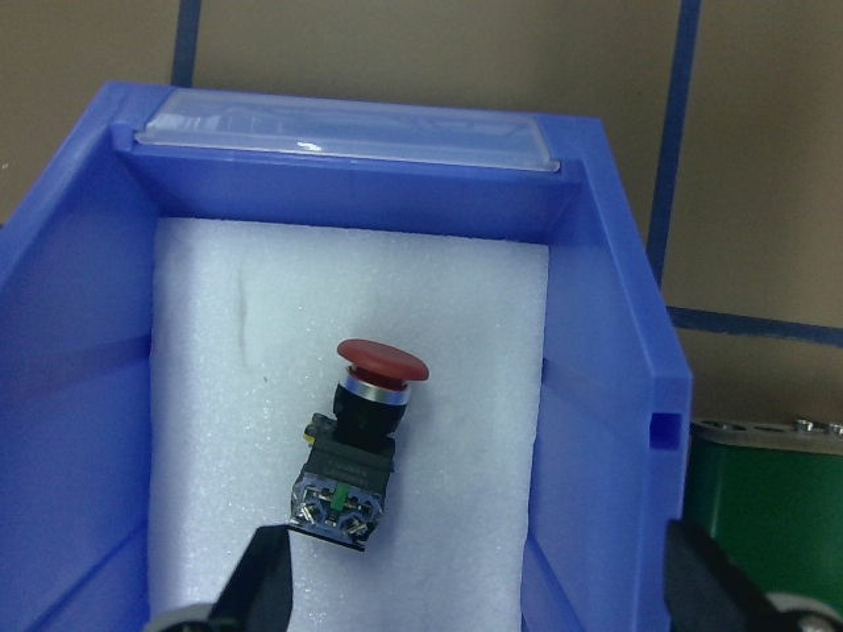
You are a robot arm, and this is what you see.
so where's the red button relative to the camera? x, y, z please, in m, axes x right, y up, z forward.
(-0.015, -0.017, 0.235)
